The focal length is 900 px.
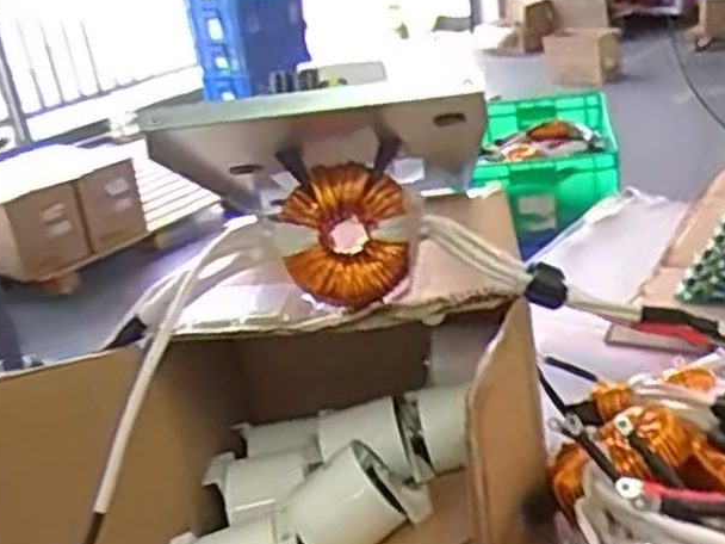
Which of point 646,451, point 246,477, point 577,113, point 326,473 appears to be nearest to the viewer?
point 646,451

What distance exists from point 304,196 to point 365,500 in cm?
24.7

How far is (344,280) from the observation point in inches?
27.83

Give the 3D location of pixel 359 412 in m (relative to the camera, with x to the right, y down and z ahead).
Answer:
(-0.002, 0.126, 0.818)

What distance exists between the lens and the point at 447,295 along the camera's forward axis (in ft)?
2.330

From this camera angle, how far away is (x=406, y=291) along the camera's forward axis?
28.14 inches

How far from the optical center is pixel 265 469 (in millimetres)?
807

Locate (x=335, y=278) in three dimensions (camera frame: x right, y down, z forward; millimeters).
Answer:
(-20, 5, 702)

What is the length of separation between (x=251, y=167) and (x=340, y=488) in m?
0.268

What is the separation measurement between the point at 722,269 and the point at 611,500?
0.726 metres

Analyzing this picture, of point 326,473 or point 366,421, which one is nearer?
point 326,473

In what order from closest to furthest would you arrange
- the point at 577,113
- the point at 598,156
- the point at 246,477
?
1. the point at 246,477
2. the point at 598,156
3. the point at 577,113

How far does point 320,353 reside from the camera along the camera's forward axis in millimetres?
888

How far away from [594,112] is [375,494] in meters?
1.863

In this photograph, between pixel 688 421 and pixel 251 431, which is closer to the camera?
pixel 688 421

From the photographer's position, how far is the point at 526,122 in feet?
7.963

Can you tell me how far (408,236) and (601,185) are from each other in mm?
1364

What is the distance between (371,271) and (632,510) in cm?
26.0

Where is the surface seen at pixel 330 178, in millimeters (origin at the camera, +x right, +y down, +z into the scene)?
(-24, -72, 701)

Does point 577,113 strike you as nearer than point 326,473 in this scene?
No

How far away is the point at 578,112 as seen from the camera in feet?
8.000

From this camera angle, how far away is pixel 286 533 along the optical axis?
2.278 ft

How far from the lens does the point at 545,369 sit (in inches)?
34.28
